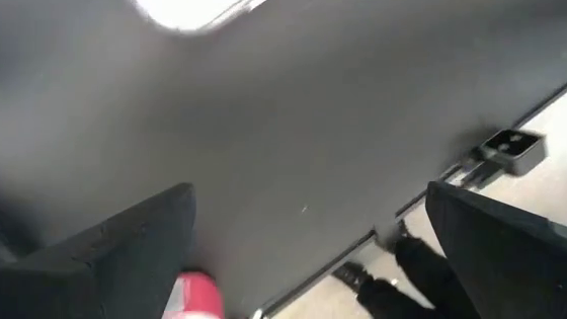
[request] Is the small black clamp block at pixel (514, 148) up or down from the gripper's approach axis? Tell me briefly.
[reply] You'd move down.
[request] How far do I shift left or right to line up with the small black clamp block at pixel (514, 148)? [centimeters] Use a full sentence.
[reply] To be in line with the small black clamp block at pixel (514, 148), the fingertips should slide 23.2 cm to the right.
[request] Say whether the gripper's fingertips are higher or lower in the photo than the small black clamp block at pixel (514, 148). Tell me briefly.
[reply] In the photo, the gripper's fingertips appear lower than the small black clamp block at pixel (514, 148).
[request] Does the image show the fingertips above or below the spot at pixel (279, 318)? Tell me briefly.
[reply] The fingertips appear above the spot at pixel (279, 318) in the image.
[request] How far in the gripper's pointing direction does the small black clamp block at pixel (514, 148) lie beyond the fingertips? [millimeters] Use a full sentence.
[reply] Ignoring sideways offset, the small black clamp block at pixel (514, 148) is ahead of the fingertips along the tool axis by 218 mm.
